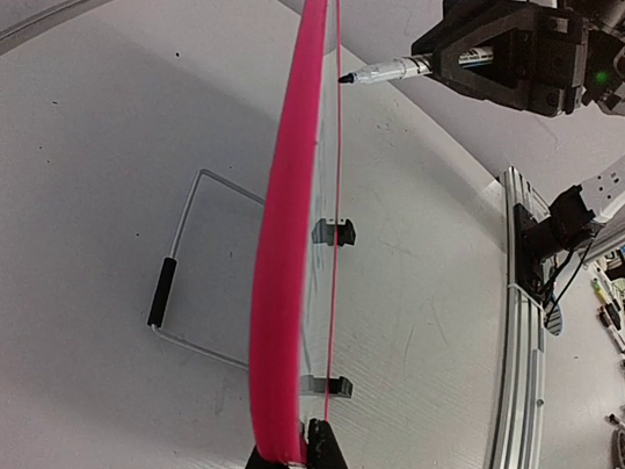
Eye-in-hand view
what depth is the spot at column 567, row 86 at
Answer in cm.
19.4 cm
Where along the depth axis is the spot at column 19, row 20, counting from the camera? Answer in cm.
33.7 cm
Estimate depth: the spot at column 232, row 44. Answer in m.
0.483 m
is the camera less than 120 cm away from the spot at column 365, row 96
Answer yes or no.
yes
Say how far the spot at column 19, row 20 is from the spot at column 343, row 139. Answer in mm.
451 mm
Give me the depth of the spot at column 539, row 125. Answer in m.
0.658 m
